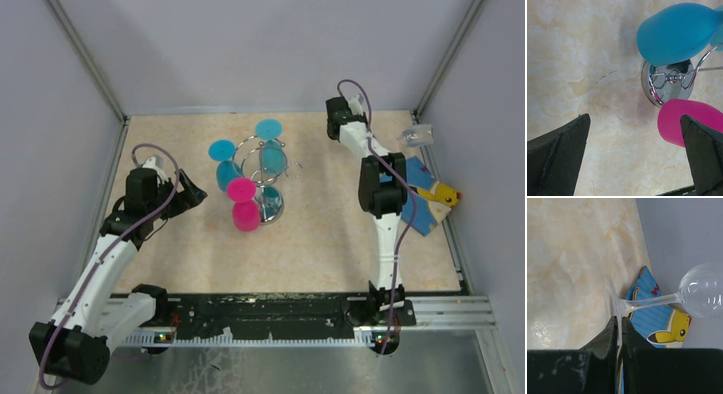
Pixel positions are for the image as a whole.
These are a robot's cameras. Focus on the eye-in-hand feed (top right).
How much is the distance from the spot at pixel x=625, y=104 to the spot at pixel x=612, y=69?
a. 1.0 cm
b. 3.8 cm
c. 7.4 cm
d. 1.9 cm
c
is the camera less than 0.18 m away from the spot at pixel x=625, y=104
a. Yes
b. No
b
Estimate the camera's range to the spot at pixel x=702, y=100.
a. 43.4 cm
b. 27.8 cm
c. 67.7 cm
a
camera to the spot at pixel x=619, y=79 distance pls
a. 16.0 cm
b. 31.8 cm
b
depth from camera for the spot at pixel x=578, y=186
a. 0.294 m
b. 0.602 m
a
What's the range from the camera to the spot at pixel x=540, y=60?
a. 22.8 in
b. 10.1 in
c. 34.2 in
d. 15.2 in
b
